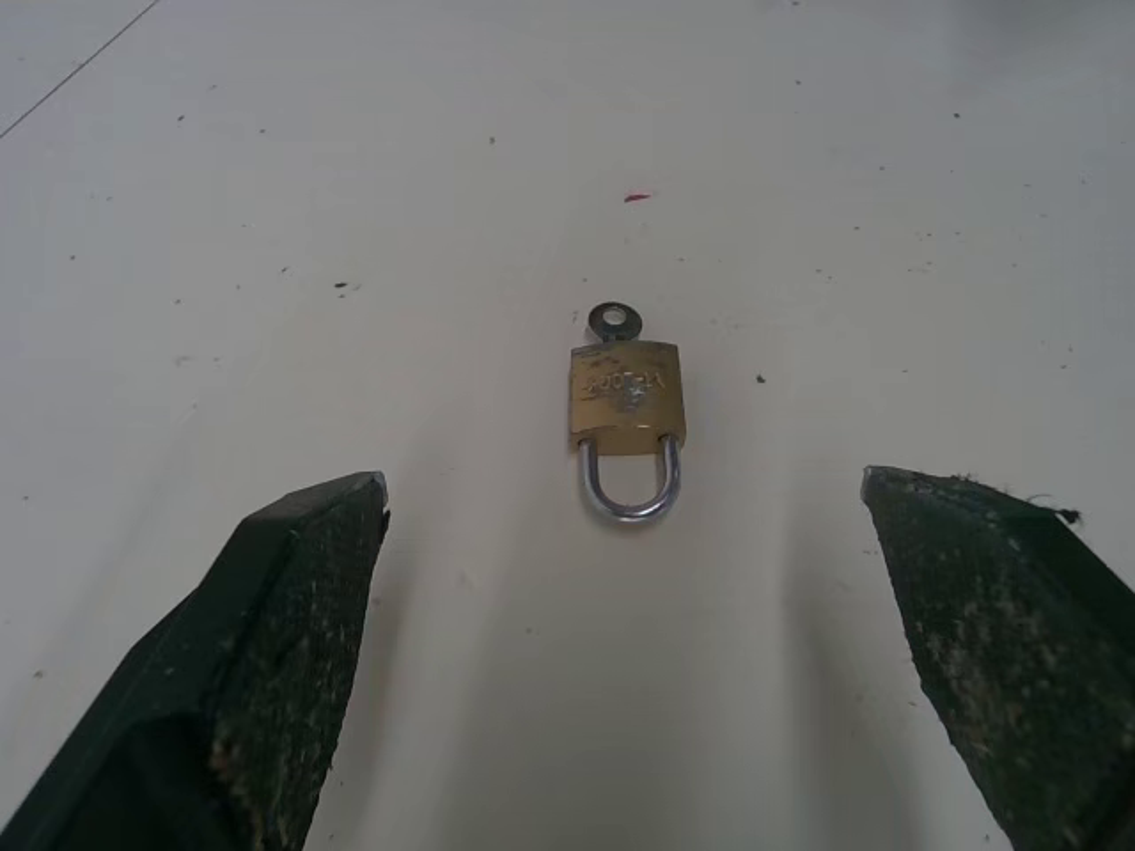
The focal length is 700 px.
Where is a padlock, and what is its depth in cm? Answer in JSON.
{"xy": [628, 412], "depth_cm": 14.2}
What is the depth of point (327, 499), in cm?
8.6
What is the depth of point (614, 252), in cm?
18.0
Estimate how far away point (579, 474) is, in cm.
14.7
